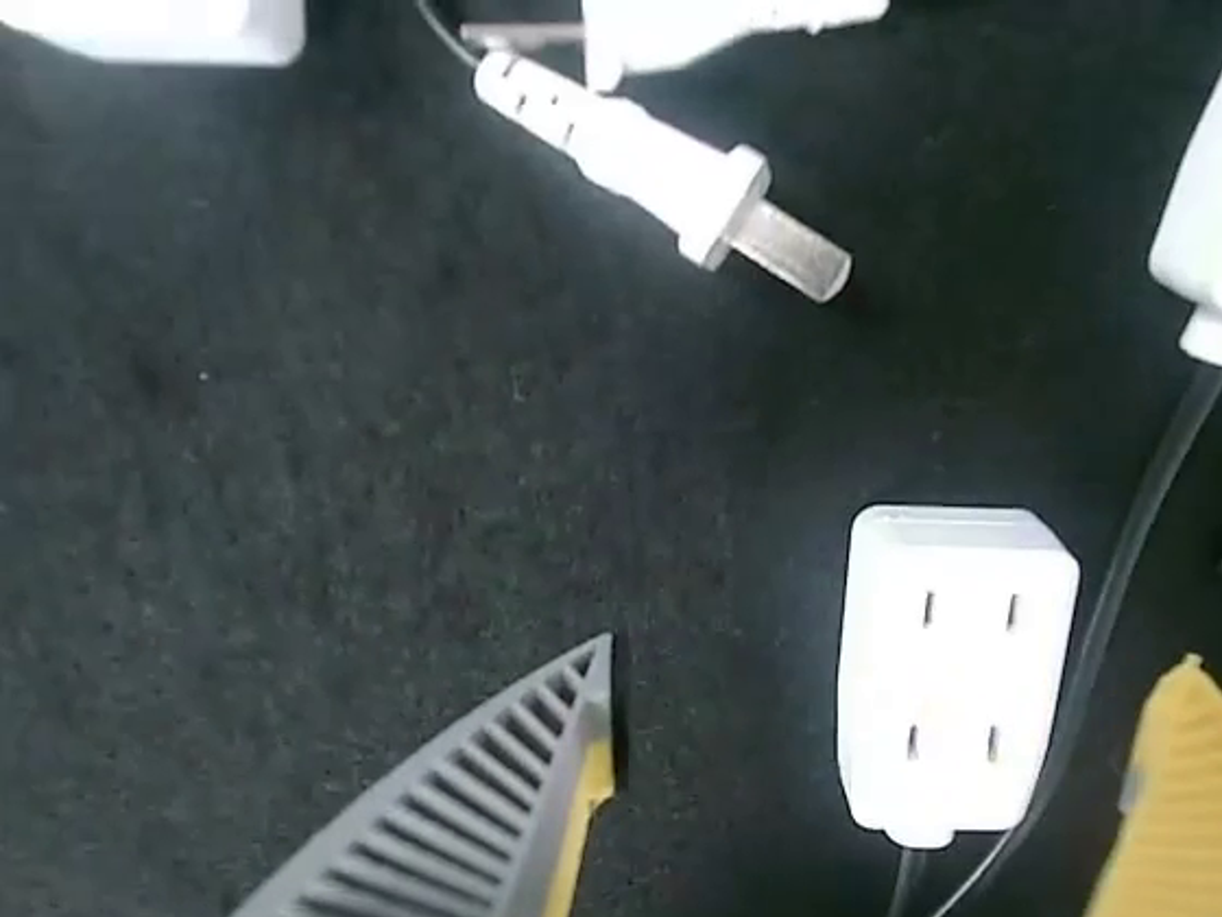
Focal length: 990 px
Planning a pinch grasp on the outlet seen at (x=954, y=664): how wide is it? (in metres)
0.032 metres.

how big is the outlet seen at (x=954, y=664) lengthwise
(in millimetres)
54 millimetres.

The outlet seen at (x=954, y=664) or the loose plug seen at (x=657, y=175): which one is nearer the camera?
The loose plug.

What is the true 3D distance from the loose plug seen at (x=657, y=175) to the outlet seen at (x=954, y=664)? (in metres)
0.079 metres.

